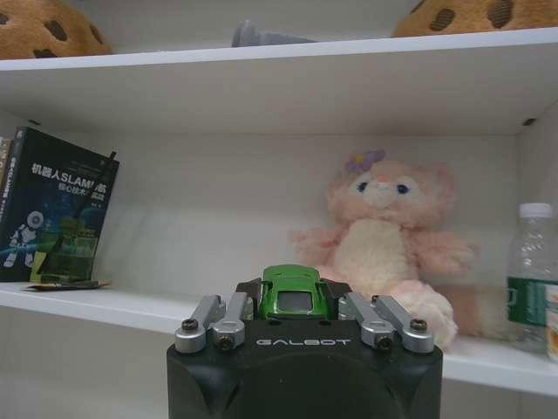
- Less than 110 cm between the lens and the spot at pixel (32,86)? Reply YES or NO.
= YES
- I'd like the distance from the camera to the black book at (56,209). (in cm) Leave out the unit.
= 62.0
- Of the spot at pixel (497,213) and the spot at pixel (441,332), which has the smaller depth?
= spot at pixel (441,332)
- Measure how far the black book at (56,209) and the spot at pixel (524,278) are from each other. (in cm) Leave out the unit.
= 73.7
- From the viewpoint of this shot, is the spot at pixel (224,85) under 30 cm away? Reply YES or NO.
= NO
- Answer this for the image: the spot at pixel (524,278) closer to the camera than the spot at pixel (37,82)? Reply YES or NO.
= YES
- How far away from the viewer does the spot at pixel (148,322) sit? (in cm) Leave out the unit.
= 39.7
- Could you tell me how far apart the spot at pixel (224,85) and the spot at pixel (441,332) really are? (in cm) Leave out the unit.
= 42.2
